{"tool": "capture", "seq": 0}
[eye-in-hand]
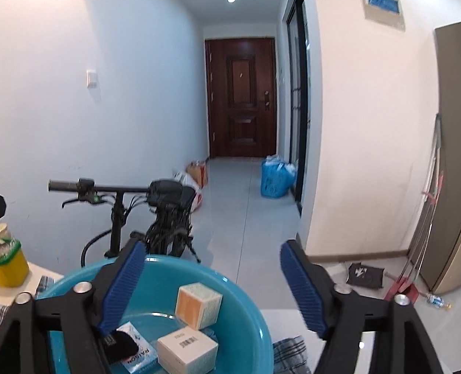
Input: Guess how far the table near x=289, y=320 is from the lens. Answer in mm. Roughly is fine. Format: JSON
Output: {"estimate_mm": 339}
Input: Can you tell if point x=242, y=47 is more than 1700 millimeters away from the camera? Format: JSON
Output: {"estimate": true}
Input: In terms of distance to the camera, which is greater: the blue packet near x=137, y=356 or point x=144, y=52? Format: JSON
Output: {"estimate": "point x=144, y=52"}
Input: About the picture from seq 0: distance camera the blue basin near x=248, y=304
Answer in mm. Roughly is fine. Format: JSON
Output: {"estimate_mm": 271}
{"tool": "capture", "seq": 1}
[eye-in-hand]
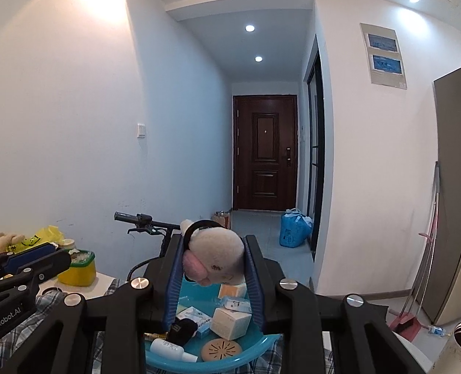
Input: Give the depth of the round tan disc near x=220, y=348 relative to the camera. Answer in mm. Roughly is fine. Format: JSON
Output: {"estimate_mm": 365}
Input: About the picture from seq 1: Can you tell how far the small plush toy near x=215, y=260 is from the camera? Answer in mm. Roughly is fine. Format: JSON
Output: {"estimate_mm": 99}
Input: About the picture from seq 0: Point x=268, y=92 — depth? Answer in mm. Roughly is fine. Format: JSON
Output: {"estimate_mm": 3549}
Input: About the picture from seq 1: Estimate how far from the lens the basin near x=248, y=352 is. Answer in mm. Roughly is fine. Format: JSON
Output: {"estimate_mm": 279}
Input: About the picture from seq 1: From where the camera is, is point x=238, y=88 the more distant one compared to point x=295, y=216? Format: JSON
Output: {"estimate": true}
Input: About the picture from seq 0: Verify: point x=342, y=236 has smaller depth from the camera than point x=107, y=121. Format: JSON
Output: {"estimate": false}
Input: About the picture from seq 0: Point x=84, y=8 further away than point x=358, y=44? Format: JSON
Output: {"estimate": false}
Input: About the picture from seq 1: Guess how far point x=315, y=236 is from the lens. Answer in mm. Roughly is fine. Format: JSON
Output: {"estimate_mm": 2466}
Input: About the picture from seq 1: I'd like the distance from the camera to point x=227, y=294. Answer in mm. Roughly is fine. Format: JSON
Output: {"estimate_mm": 480}
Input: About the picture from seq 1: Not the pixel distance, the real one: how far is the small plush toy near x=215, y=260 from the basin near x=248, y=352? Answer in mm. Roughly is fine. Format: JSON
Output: {"estimate_mm": 287}
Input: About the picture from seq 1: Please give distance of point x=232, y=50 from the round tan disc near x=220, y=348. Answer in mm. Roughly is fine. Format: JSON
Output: {"estimate_mm": 3033}
